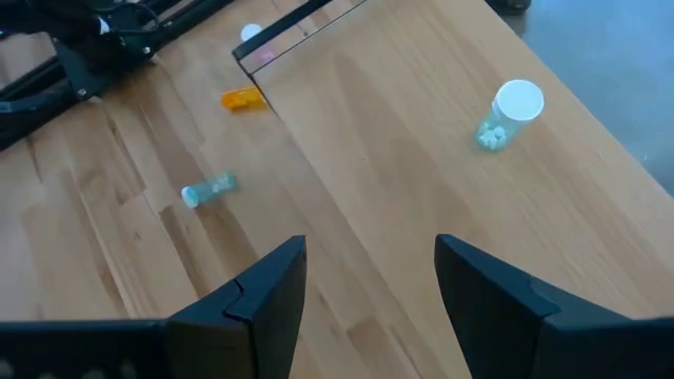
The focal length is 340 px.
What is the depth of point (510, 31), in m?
0.27
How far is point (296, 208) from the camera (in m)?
0.41
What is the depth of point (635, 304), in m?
0.22
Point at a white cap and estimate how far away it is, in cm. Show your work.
Pixel: (518, 100)
Opposite edges: (498, 89), (542, 111)
Apparent size = sqrt((542 - 498)^2 + (111 - 89)^2) = 49 px
Physical size ≈ 2.7 cm
Distance = focal length * physical size / apparent size = 340 * 2.7 / 49 = 18.7 cm
